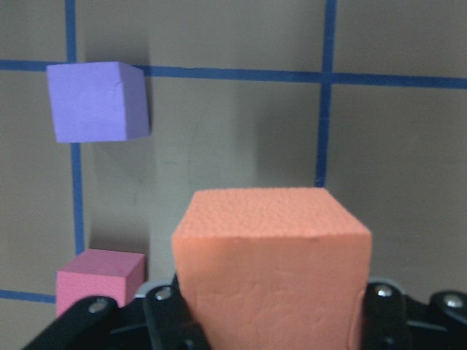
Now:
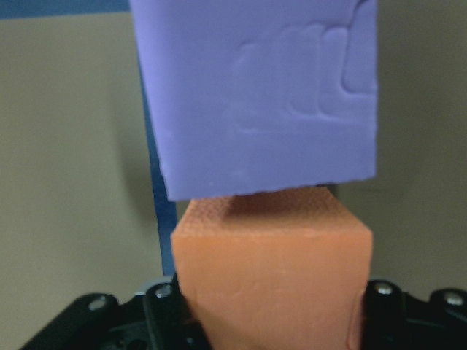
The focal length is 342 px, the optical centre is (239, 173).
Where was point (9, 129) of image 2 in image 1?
out of view
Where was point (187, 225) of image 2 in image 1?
moved
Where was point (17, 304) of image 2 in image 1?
out of view
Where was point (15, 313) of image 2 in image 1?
out of view
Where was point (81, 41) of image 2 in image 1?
out of view
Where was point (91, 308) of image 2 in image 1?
on the gripper
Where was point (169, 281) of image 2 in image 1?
on the gripper
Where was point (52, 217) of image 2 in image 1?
out of view
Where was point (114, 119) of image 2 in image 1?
out of view
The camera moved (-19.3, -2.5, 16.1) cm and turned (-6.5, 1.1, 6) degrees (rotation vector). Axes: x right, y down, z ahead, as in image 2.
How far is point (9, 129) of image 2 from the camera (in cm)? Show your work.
In image 1: out of view, so can't triangulate
Depth by eye ~ 15.3 cm
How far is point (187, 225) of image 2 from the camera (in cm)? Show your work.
In image 1: it moved, so can't triangulate
Depth by eye ~ 10.8 cm
